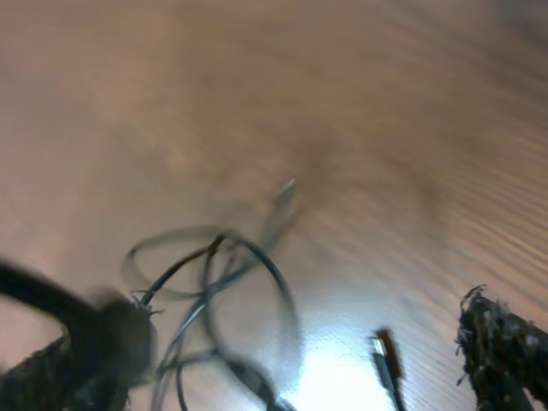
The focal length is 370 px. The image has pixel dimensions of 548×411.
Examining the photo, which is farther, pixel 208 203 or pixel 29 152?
pixel 29 152

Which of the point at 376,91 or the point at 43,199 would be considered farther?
the point at 43,199

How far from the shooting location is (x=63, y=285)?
0.48 meters

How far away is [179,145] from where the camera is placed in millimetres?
410

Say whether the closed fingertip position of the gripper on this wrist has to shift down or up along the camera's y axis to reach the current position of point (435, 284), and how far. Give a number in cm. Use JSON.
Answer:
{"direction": "down", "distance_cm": 2.7}

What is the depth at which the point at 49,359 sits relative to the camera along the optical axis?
0.07m

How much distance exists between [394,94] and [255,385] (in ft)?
0.95

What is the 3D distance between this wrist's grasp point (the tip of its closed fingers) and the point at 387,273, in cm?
22.0

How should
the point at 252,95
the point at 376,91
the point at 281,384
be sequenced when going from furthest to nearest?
1. the point at 252,95
2. the point at 281,384
3. the point at 376,91

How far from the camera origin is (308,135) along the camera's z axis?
338mm

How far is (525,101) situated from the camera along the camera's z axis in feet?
0.85

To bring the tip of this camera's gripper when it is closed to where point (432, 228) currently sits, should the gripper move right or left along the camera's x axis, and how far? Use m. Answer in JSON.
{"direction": "right", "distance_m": 0.118}

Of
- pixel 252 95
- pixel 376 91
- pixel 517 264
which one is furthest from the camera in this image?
pixel 252 95

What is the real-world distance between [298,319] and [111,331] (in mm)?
254

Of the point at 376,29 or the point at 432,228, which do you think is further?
the point at 376,29

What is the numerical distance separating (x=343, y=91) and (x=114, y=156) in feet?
0.95

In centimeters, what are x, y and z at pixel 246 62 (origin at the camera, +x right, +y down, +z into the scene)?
(-2.8, -14.6, 37.7)

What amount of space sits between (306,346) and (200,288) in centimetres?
12.5

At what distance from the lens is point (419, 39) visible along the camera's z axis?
11.71 inches

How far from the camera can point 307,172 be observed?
33.6 centimetres

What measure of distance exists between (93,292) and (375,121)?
0.38 m

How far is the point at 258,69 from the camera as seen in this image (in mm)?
370

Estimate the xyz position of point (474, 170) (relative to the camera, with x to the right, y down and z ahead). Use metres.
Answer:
(0.152, -0.026, 0.271)

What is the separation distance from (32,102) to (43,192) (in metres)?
0.14

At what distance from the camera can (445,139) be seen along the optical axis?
0.28 metres

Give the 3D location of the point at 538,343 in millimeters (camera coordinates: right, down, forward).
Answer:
(51, 27, 69)

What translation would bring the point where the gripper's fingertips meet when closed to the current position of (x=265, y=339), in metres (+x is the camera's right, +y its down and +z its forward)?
(-0.013, 0.089, 0.249)
